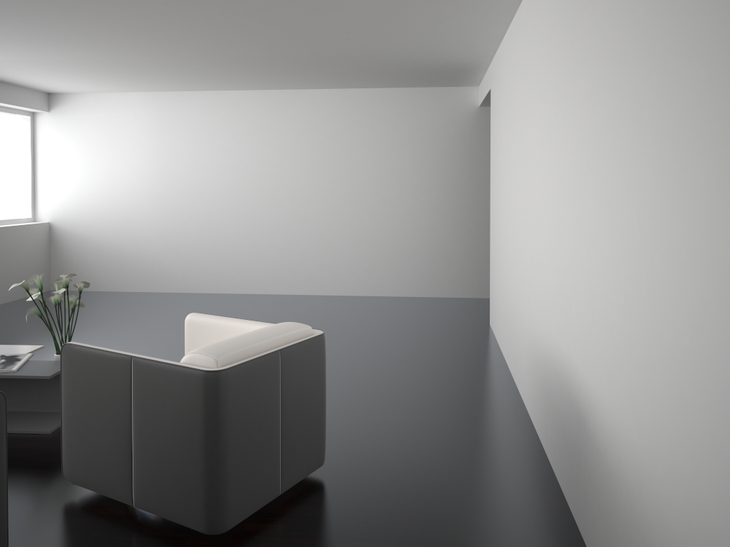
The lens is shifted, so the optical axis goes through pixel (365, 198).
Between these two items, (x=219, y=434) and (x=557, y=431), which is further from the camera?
(x=557, y=431)

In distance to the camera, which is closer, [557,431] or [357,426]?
[557,431]

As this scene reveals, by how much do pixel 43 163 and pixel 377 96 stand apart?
4.31 meters

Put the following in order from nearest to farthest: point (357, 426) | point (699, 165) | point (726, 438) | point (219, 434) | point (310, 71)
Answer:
point (726, 438)
point (699, 165)
point (219, 434)
point (357, 426)
point (310, 71)

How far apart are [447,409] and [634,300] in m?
2.20

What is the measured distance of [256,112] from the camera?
7662 mm

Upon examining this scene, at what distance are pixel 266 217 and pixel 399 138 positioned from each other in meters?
1.88

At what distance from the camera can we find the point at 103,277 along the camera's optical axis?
7.91 meters

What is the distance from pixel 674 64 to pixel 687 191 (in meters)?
0.32

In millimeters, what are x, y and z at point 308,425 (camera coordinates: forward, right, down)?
(2764, -250, 1002)

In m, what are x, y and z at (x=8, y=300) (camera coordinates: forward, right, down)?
(7.19, -4.08, 1.17)

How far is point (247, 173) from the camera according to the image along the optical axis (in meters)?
7.69

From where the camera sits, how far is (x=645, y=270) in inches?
66.7

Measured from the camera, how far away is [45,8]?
13.5 feet

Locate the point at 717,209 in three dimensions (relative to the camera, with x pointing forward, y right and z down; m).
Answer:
(1.27, 0.71, 0.02)

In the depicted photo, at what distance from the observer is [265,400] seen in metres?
2.51

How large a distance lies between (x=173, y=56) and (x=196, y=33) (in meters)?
0.96

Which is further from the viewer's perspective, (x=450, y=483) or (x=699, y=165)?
(x=450, y=483)

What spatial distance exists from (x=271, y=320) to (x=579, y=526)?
4.18 meters

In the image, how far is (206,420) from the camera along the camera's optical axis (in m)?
2.29

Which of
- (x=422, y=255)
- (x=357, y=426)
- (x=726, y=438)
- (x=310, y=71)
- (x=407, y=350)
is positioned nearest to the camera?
(x=726, y=438)

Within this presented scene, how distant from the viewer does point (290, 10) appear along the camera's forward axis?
4.17 m

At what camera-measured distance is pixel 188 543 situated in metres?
2.35
